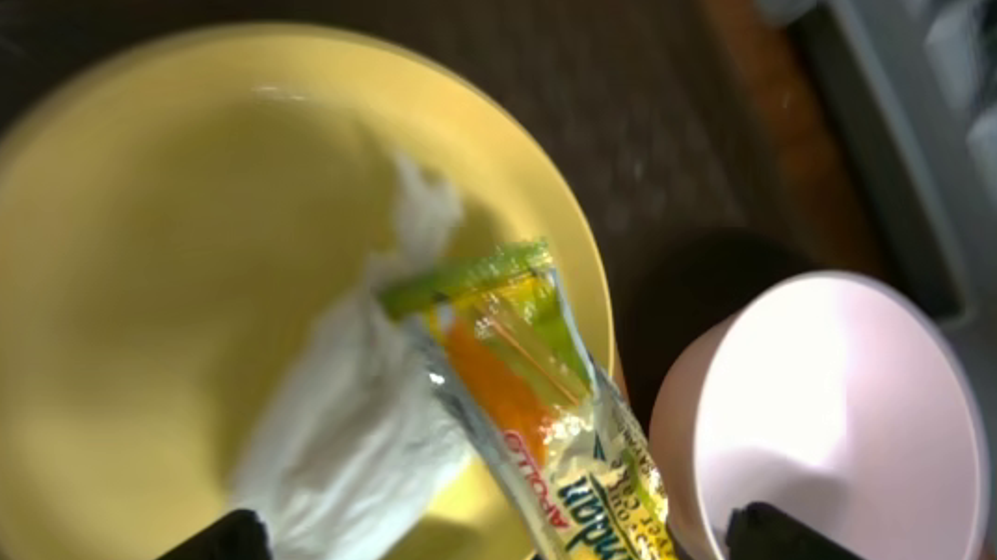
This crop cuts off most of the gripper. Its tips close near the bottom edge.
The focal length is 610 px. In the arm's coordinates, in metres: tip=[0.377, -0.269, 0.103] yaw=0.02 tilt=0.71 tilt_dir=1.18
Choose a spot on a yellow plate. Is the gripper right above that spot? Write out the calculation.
Yellow plate: at (136, 307)
Spot straight below the gripper: (400, 494)
Offset right in the picture ≈ -0.076 m
Offset up in the picture ≈ 0.053 m
Picture right, in the arm's axes = (cos(yaw), sin(yaw)) = (cos(0.02), sin(0.02)) = (1.000, 0.020)
Picture up, in the arm's axes = (-sin(yaw), cos(yaw)) = (-0.020, 1.000)
Move = offset right * picture right + offset up * picture up = -0.076 * (1.000, 0.020) + 0.053 * (-0.020, 1.000) = (-0.077, 0.051) m
Goal = tip + move = (0.377, -0.269) + (-0.077, 0.051) = (0.300, -0.218) m
Length of the move = sqrt((-0.077)^2 + 0.051^2) = 0.092 m
Lined up (within 0.02 m)? 0.092 >= 0.02, so no
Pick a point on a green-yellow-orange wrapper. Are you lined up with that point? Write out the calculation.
Green-yellow-orange wrapper: at (566, 453)
Spot straight below the gripper: (400, 494)
Offset right in the picture ≈ 0.047 m
Offset up in the picture ≈ 0.011 m
Picture right, in the arm's axes = (cos(yaw), sin(yaw)) = (cos(0.02), sin(0.02)) = (1.000, 0.020)
Picture up, in the arm's axes = (-sin(yaw), cos(yaw)) = (-0.020, 1.000)
Move = offset right * picture right + offset up * picture up = 0.047 * (1.000, 0.020) + 0.011 * (-0.020, 1.000) = (0.047, 0.012) m
Goal = tip + move = (0.377, -0.269) + (0.047, 0.012) = (0.424, -0.257) m
Length of the move = sqrt(0.047^2 + 0.012^2) = 0.049 m
Lined up (within 0.02 m)? 0.049 >= 0.02, so no
